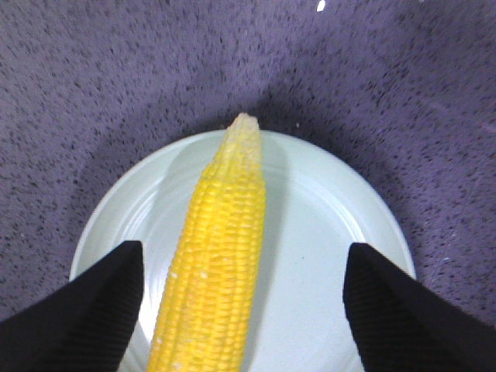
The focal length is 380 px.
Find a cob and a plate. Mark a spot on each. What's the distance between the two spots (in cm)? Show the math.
Cob: pixel (200, 332), depth ≈ 17.7 cm
Plate: pixel (322, 208), depth ≈ 22.3 cm
Difference in the image plane ≈ 8.3 cm
Depth difference = 22.3 - 17.7 = 4.6 cm
Straight-line distance = sqrt(difference in the image plane^2 + depth difference^2) = sqrt(8.3^2 + 4.6^2) = 9.5 cm
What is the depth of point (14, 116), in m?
0.242
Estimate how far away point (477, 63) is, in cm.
24.1
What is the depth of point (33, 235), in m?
0.243
